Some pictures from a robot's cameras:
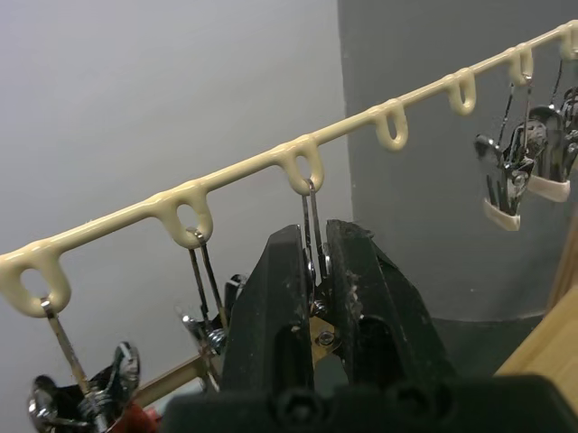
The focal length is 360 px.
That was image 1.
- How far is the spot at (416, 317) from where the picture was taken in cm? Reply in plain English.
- 6.5 centimetres.
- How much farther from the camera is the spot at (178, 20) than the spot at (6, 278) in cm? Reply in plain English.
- The spot at (178, 20) is 64.0 centimetres farther back.
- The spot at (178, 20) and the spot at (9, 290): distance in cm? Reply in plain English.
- About 78.8 centimetres, straight-line.
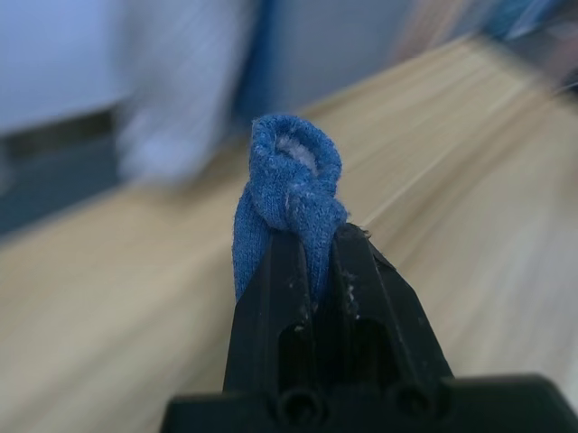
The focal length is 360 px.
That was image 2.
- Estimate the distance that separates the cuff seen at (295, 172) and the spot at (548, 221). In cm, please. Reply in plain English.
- That's roughly 27.5 centimetres.
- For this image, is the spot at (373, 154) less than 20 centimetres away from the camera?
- no
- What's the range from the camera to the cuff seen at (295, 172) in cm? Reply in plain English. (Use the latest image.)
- 9.1 centimetres.
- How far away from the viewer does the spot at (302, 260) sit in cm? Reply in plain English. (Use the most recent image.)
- It's roughly 7.6 centimetres from the lens.
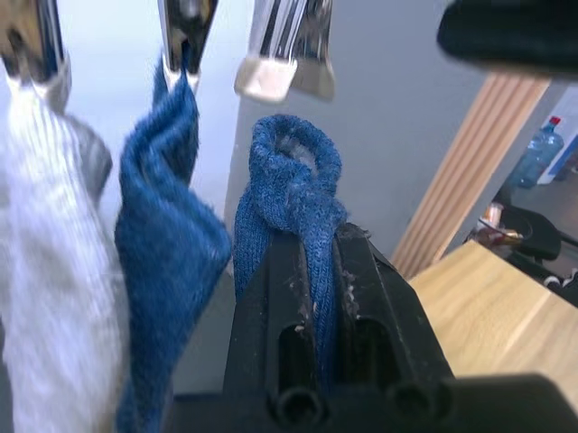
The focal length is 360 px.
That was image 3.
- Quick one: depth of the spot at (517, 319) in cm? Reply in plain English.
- The spot at (517, 319) sits about 35.6 centimetres away.
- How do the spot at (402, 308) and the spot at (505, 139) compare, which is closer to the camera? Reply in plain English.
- the spot at (402, 308)
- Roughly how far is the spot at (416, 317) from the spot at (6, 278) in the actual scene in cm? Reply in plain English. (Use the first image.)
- roughly 10.9 centimetres
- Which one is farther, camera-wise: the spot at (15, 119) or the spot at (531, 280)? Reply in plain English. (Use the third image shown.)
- Probably the spot at (531, 280).
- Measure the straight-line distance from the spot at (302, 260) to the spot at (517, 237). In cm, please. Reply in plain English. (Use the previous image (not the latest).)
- About 24.5 centimetres apart.
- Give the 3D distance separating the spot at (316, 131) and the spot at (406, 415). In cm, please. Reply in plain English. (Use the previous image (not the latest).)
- 7.7 centimetres
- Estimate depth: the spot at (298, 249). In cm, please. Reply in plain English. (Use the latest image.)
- The spot at (298, 249) sits about 8.0 centimetres away.
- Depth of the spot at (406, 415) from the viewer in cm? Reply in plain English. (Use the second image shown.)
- The depth is 4.8 centimetres.
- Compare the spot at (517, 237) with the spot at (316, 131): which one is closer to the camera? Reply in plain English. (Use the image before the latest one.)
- That would be the spot at (316, 131).
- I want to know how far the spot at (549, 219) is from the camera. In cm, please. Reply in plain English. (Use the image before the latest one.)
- Roughly 27.7 centimetres.
